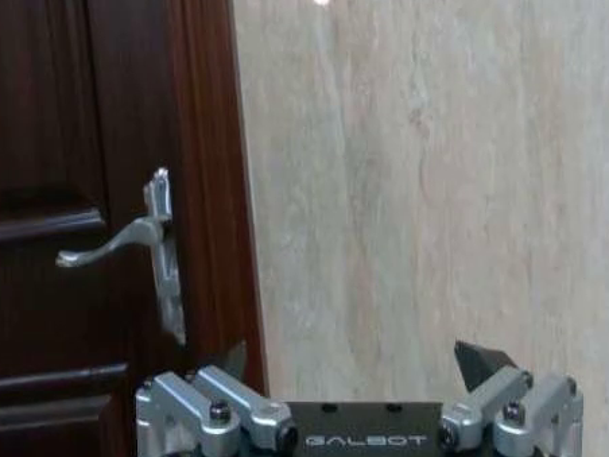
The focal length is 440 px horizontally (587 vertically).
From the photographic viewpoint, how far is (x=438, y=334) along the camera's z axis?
0.408 meters

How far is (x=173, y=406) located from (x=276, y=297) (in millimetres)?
265

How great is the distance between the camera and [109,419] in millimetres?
560

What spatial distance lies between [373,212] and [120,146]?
0.306m

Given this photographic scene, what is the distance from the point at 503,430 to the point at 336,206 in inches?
10.91

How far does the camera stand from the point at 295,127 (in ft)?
1.315

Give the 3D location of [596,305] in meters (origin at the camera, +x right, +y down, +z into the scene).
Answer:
(0.270, 0.053, 0.390)

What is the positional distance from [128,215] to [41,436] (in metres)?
0.247

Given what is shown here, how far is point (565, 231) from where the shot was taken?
385 millimetres

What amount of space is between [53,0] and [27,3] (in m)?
0.031

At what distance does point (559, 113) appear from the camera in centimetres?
37.5

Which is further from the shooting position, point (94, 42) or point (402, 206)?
point (94, 42)

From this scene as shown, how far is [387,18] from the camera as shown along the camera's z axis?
382 millimetres

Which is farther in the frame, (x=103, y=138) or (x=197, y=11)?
(x=103, y=138)

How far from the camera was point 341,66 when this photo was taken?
39.1 centimetres

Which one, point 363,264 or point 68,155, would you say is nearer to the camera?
point 363,264

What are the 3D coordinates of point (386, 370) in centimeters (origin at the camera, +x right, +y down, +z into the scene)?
(7.9, 10.1, 41.7)

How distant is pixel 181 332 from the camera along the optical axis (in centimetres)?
52.9

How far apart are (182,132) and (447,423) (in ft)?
1.048

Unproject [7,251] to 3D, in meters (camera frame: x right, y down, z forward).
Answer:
(-0.358, 0.020, 0.549)

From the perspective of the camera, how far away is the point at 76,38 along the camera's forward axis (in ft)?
1.672
